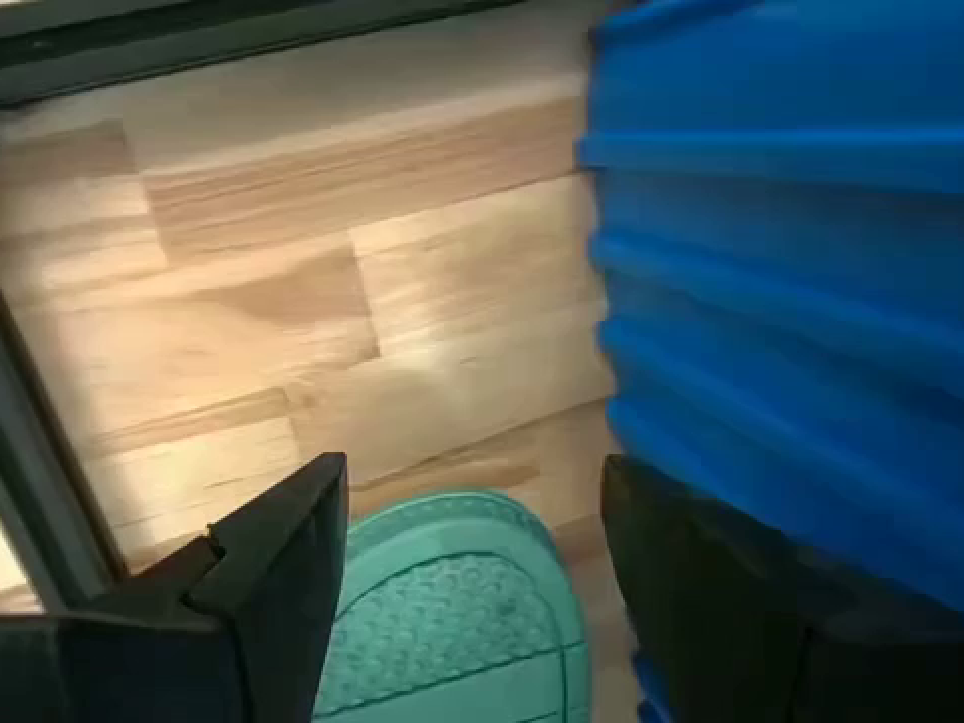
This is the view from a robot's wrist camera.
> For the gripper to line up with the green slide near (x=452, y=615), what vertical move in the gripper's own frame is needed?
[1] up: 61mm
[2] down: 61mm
[2]
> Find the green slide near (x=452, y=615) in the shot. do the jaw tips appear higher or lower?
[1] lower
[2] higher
[2]
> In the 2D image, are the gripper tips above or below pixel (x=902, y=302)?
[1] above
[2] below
[2]
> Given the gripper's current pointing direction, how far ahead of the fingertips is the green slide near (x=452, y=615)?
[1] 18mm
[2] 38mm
[2]
